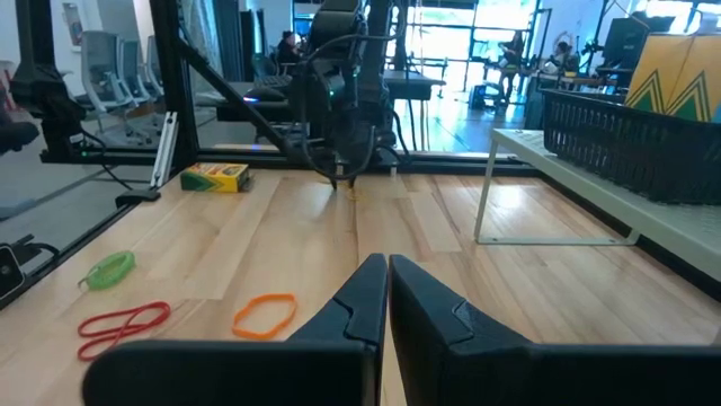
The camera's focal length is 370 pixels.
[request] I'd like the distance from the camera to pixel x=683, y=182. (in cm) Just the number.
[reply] 22.1
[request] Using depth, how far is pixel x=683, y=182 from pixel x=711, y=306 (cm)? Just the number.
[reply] 27.1
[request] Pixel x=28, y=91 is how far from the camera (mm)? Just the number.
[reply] 637
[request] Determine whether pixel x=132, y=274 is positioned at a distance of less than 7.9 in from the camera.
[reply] no
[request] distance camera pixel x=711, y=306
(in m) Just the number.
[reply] 0.386
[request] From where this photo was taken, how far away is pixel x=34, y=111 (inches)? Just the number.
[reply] 25.9
